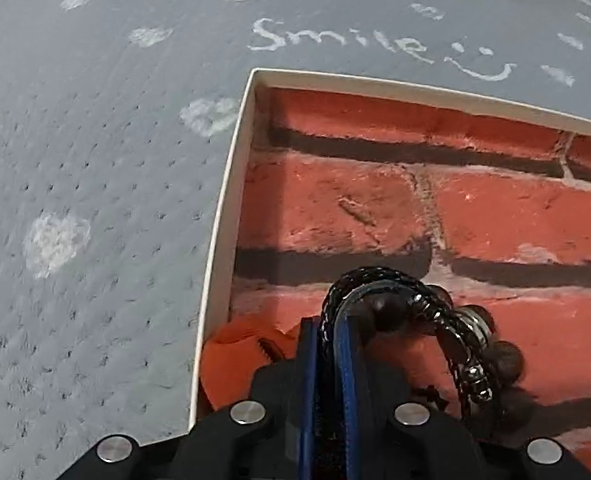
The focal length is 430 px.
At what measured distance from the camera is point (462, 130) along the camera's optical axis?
241mm

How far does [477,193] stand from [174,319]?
171mm

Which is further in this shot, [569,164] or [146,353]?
[569,164]

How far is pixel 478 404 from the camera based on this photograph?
134mm

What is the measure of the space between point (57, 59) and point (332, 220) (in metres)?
0.278

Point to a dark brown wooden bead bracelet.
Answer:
(508,363)

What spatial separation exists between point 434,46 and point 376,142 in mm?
172

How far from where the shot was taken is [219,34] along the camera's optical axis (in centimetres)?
32.4

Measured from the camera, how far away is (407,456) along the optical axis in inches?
2.65

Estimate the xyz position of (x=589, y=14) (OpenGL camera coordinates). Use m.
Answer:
(0.475, 0.369, -0.506)

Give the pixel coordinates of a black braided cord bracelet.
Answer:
[400, 301]

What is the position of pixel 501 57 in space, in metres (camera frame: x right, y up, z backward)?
(0.194, 0.174, -0.347)

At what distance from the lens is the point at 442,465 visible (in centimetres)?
6.0

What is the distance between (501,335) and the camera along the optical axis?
0.564 ft

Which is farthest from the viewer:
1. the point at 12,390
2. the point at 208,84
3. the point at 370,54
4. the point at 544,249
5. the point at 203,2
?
the point at 203,2

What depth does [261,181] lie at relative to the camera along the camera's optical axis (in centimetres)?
21.5

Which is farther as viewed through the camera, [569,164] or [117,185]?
[569,164]

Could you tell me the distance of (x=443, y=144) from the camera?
0.243m

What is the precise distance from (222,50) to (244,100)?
0.136 metres
